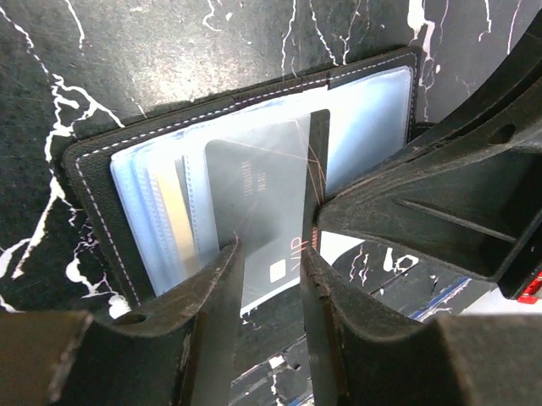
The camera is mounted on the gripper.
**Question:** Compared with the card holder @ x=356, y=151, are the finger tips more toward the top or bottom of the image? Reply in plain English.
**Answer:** The finger tips are nearer the bottom of the image than the card holder @ x=356, y=151.

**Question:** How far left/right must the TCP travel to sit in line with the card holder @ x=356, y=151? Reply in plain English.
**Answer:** 4 cm right, roughly.

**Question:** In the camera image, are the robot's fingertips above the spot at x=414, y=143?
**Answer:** No.

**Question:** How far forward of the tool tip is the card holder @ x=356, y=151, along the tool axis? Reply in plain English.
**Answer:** 5 cm along the approach axis.

